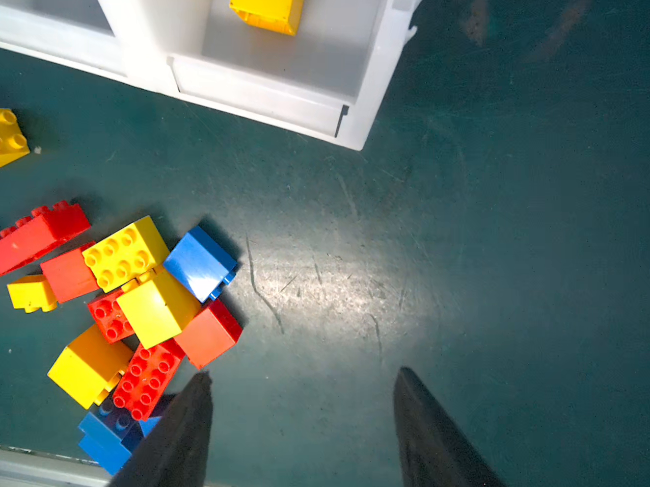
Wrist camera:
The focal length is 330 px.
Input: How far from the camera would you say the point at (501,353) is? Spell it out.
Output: Ten inches
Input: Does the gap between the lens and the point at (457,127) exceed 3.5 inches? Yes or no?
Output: Yes
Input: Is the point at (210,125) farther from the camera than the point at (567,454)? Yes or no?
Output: No
